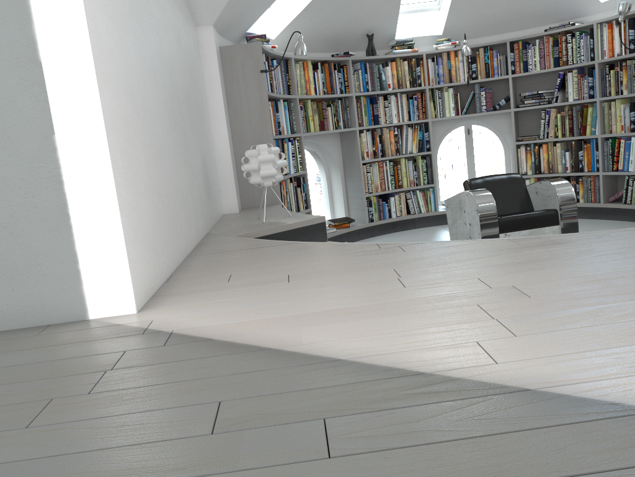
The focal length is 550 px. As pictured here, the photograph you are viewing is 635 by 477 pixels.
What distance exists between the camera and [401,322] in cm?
150

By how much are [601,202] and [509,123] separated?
56.9 inches

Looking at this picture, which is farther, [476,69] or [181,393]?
[476,69]

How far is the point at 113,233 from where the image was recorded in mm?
1856

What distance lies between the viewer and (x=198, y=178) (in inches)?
137

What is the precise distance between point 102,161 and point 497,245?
155cm

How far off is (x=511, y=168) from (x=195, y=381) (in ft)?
20.3

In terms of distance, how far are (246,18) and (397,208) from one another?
2.88 metres

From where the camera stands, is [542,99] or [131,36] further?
[542,99]

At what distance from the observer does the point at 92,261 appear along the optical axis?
187cm

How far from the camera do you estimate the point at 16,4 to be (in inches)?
68.4

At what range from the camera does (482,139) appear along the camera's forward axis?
3147 cm

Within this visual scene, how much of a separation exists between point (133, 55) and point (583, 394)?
80.8 inches

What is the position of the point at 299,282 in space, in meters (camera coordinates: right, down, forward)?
(-0.07, 0.23, 2.05)

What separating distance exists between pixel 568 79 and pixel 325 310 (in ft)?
17.6

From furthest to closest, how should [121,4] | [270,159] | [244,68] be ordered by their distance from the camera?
[244,68]
[270,159]
[121,4]

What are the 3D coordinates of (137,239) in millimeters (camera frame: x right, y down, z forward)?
(-660, 64, 2015)

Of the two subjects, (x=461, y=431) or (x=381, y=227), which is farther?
(x=381, y=227)

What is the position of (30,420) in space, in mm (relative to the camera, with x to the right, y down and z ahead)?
(-616, 424, 1179)

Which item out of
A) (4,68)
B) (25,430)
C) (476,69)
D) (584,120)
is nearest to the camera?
(25,430)

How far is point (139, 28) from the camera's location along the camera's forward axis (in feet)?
8.00

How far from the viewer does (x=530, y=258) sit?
79.1 inches

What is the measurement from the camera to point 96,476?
0.94 m
